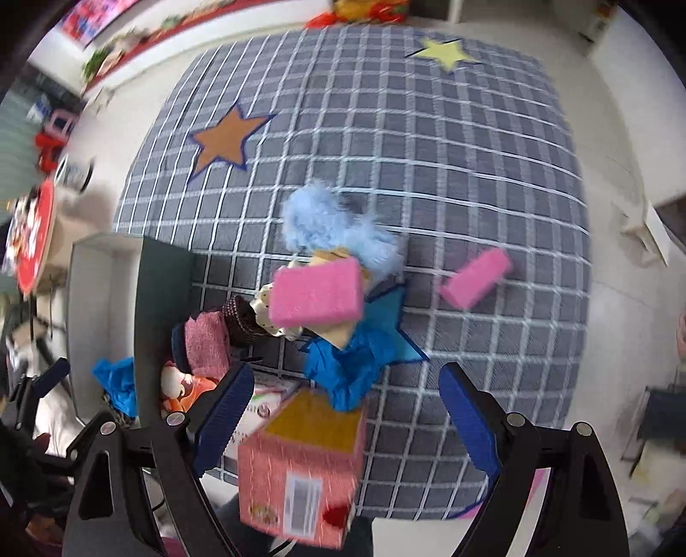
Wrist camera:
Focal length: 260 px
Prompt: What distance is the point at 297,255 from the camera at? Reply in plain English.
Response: The camera is separated from the point at 297,255 by 28.7 cm.

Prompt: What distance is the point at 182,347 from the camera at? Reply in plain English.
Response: The camera is separated from the point at 182,347 by 20.4 cm.

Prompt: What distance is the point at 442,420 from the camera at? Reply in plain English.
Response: The camera is separated from the point at 442,420 by 25.7 cm.

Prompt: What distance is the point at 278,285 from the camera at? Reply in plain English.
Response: The camera is separated from the point at 278,285 by 20.1 cm.

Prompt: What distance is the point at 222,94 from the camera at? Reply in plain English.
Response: The camera is separated from the point at 222,94 by 31.9 cm.

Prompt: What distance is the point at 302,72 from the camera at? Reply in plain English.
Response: The camera is separated from the point at 302,72 by 30.2 cm.

